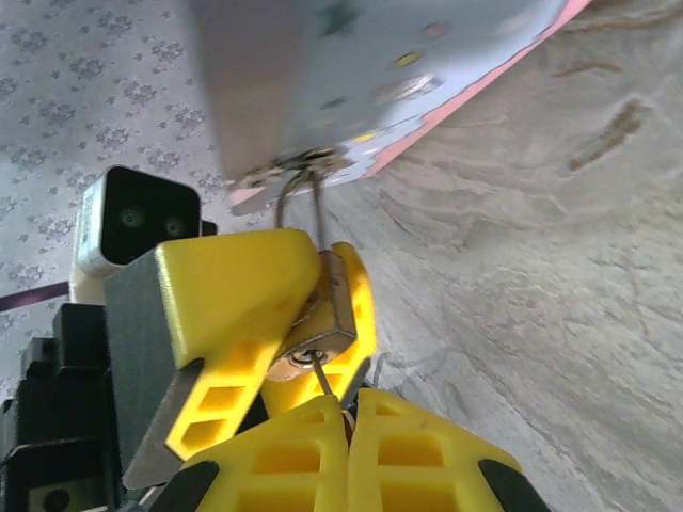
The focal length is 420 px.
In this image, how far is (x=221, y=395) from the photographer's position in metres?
0.09

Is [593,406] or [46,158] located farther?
[46,158]

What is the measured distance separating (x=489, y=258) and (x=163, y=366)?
4.59 inches

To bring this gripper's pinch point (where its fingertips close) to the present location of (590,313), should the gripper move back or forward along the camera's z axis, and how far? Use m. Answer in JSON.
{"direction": "forward", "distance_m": 0.021}

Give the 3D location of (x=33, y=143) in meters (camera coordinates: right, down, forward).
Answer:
(-0.481, -0.174, 0.640)

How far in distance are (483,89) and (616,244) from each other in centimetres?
5.9

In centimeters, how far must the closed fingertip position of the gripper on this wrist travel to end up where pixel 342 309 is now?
2.4

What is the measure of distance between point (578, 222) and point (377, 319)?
0.24 meters

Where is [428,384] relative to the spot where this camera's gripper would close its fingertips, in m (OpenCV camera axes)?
(0.055, 0.049, 0.180)

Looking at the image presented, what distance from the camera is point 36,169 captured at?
64.2cm

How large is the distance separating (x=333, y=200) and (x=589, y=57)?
268 millimetres

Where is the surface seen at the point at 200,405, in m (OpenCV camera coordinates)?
(-0.031, 0.033, 0.090)

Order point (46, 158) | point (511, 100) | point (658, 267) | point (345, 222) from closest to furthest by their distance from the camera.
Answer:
point (658, 267)
point (511, 100)
point (345, 222)
point (46, 158)

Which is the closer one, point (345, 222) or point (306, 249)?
point (306, 249)

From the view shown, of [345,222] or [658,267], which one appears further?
[345,222]

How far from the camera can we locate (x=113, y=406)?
0.403 ft

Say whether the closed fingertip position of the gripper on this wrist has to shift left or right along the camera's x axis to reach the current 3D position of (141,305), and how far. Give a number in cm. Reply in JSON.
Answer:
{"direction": "left", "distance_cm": 4.7}

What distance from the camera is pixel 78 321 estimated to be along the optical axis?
0.422 ft

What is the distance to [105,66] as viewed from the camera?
2.160 ft

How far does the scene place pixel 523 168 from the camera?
0.12 metres

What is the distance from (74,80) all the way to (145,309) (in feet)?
2.40

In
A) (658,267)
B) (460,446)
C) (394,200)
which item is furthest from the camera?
(394,200)

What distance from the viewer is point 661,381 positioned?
0.10 m

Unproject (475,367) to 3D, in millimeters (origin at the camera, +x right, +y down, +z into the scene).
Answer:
(62, 53, 197)

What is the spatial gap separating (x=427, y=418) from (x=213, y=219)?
0.68 meters

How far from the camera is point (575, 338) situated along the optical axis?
0.12 meters

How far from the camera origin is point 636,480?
11.9 cm
